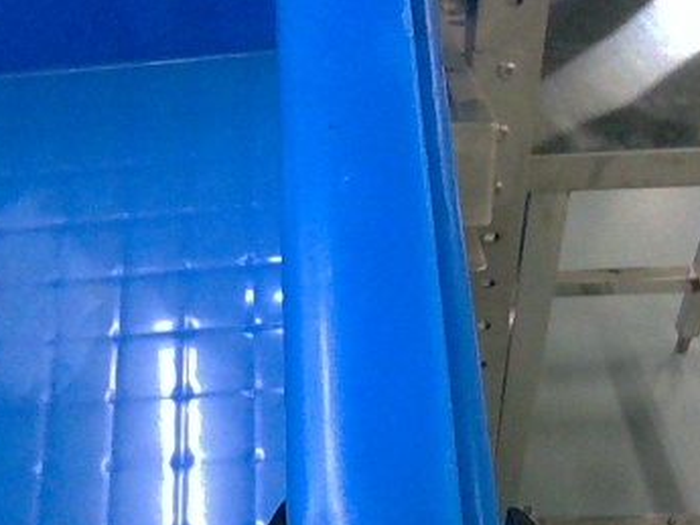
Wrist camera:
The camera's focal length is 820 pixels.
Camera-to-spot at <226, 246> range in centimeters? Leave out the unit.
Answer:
26.7
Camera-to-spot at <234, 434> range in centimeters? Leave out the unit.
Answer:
23.7
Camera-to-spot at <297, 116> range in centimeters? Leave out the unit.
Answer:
8.9
